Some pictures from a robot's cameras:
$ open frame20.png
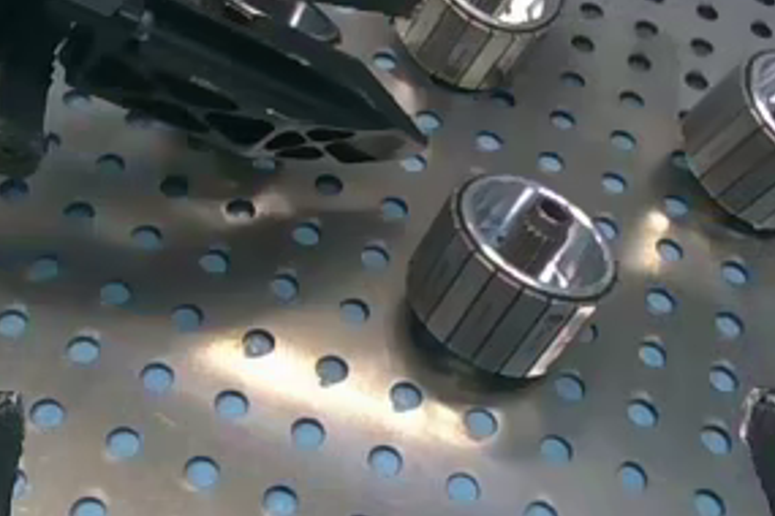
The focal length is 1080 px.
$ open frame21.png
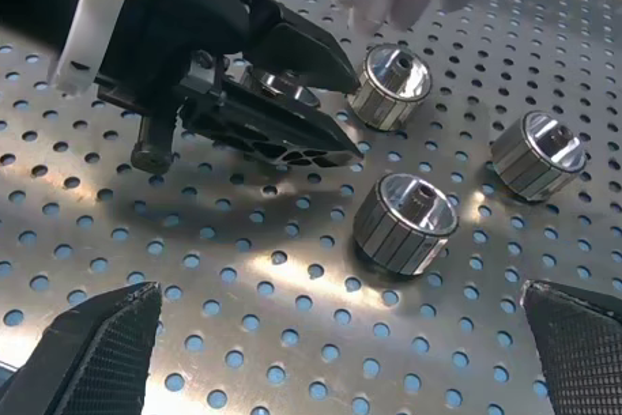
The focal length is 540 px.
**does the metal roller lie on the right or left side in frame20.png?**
Right.

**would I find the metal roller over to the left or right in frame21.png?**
Right.

